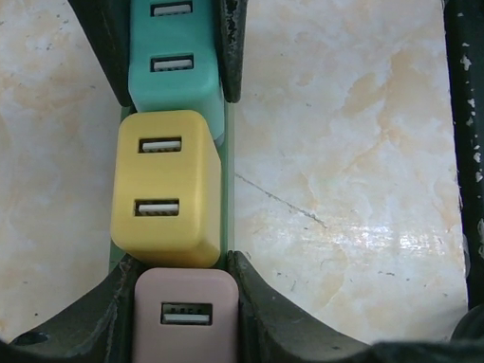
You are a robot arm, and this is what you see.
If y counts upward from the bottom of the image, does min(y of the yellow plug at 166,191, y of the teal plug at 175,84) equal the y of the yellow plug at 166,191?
Yes
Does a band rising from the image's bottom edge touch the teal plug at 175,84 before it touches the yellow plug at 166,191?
No
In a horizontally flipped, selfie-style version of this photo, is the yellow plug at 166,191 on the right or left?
Right
